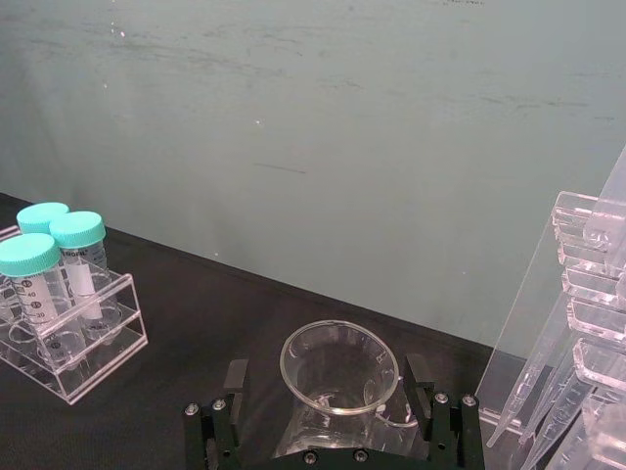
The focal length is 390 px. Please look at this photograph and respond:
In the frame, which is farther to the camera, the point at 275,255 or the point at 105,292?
the point at 275,255

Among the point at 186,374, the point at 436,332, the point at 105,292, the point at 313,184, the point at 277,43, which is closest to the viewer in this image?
the point at 105,292

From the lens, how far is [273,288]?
16.52 inches

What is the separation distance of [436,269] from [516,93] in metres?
0.351

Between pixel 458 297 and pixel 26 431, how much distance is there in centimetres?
71.6

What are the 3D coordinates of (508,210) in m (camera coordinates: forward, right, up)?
(0.644, 0.330, 0.044)

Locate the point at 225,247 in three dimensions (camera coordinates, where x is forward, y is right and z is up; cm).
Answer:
(97.8, -21.8, -2.8)

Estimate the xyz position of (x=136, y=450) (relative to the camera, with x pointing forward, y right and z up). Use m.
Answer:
(0.260, -0.119, -0.147)

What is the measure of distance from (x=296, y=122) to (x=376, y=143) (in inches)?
6.20

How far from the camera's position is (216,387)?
0.309 m

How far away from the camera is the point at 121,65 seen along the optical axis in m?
0.829

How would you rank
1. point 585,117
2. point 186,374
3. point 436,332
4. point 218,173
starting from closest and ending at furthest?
point 186,374
point 436,332
point 585,117
point 218,173

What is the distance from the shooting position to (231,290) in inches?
16.27

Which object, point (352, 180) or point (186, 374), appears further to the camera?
point (352, 180)

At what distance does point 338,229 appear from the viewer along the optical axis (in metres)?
0.813

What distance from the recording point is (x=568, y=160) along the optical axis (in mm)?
567

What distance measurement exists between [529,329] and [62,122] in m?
1.146

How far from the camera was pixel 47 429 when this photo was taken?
27.0 centimetres

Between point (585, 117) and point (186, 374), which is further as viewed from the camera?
point (585, 117)

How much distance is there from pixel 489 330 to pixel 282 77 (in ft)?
2.129

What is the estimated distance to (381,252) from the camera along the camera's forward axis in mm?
800

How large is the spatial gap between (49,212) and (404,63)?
528mm

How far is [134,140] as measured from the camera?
36.26 inches
